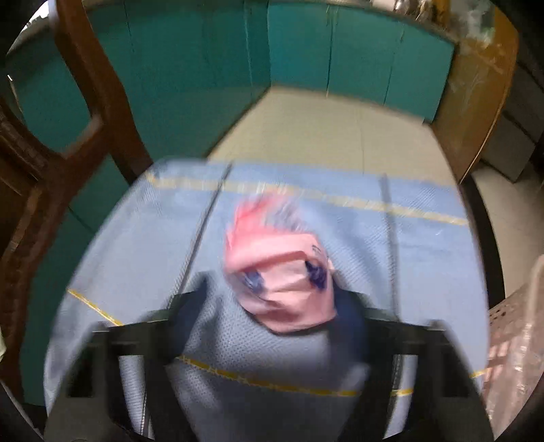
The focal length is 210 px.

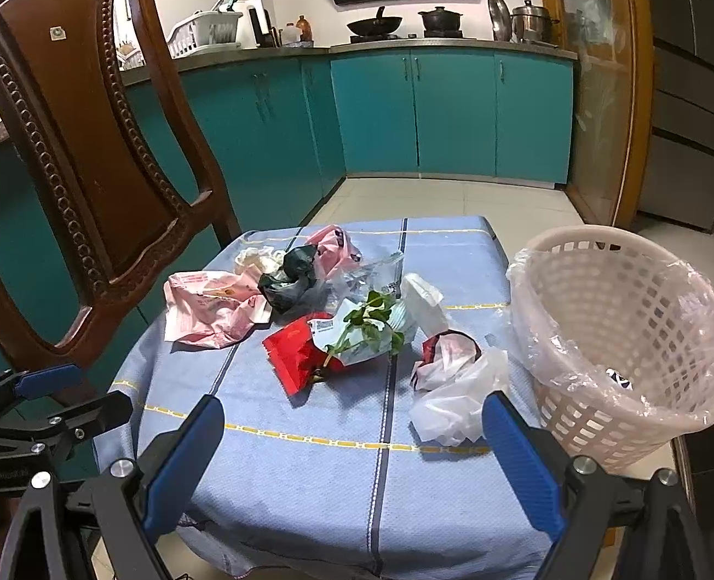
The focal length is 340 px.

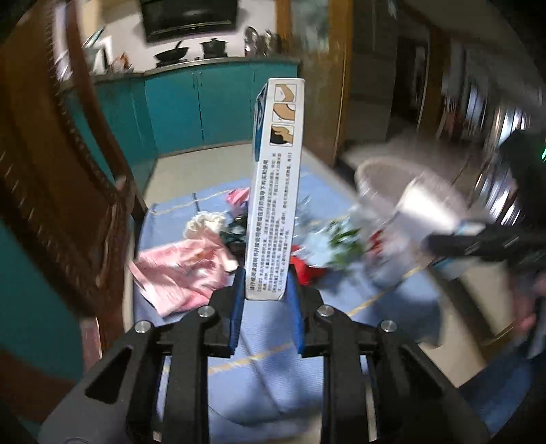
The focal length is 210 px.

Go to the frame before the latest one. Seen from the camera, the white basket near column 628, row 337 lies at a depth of 34.2 cm.
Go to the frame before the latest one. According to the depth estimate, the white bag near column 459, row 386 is 21.1 cm from the camera.
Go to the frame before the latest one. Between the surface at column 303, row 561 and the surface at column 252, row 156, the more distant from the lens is the surface at column 252, row 156.
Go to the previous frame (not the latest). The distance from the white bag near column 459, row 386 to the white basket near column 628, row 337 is 32.7 cm.
